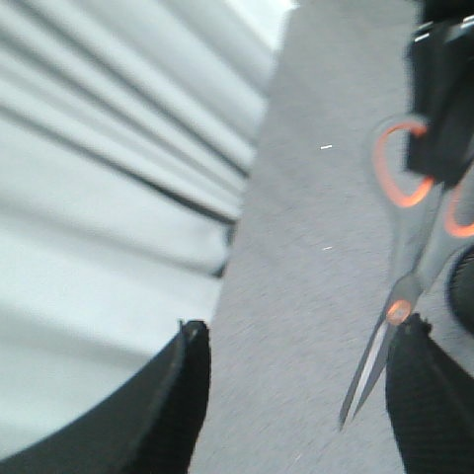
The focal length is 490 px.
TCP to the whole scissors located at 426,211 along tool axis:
14.6 cm
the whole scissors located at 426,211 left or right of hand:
right
